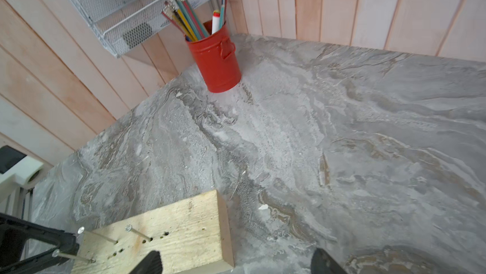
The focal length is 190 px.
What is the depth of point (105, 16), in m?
0.445
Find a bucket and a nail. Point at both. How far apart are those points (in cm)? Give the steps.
Bucket: pixel (213, 51), depth ≈ 39.7 cm
Nail: pixel (128, 227), depth ≈ 20.4 cm
Difference across the image ≈ 27.8 cm
Depth difference = 39.7 - 20.4 = 19.3 cm
Total distance = sqrt(difference across the image^2 + depth difference^2) = sqrt(27.8^2 + 19.3^2) = 33.8 cm
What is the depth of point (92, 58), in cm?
49.6
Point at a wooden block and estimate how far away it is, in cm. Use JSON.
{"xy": [194, 248], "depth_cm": 20.7}
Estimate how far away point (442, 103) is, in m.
0.266
